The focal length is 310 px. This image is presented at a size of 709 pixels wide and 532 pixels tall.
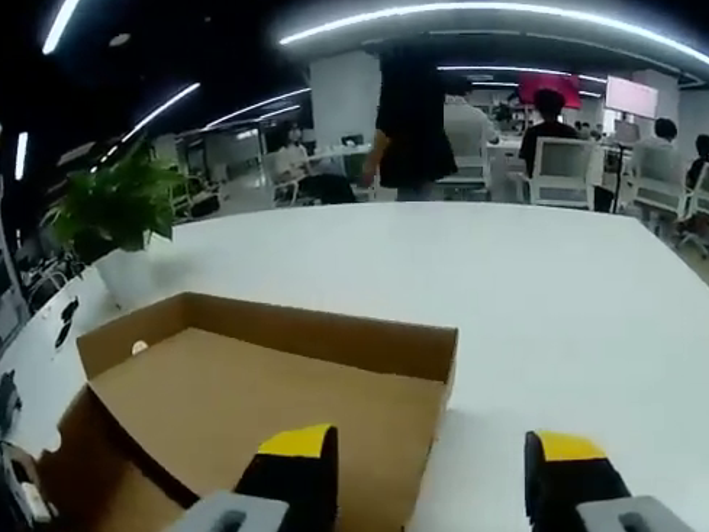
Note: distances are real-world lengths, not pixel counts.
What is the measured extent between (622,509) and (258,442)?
0.529 ft

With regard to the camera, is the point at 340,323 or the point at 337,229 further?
the point at 337,229

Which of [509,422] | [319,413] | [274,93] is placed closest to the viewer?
[319,413]

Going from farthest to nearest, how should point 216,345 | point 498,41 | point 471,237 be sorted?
point 498,41 > point 471,237 > point 216,345

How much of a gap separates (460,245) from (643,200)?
7.647ft

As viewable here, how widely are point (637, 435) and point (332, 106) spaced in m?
4.730

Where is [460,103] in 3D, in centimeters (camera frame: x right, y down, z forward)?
(72.7, -125.7, 197.8)

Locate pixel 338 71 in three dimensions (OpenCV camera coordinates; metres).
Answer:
(-0.391, -2.868, 3.862)

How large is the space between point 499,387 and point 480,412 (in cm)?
3.2

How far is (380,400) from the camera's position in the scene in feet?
0.570

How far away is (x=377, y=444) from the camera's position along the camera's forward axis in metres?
0.135

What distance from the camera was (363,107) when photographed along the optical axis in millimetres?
4028

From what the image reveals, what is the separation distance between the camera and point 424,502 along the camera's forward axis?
150 millimetres

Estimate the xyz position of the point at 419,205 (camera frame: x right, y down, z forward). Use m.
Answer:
(0.159, -0.155, 0.742)

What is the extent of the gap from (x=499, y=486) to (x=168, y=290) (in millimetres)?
637

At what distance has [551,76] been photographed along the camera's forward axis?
1975 millimetres

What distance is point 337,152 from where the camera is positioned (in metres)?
3.146

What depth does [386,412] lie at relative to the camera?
0.531 ft

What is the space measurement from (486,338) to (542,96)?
7.458 feet

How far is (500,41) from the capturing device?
3022mm

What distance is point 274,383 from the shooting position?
0.649ft

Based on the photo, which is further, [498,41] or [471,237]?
[498,41]

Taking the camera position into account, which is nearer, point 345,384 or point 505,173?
point 345,384
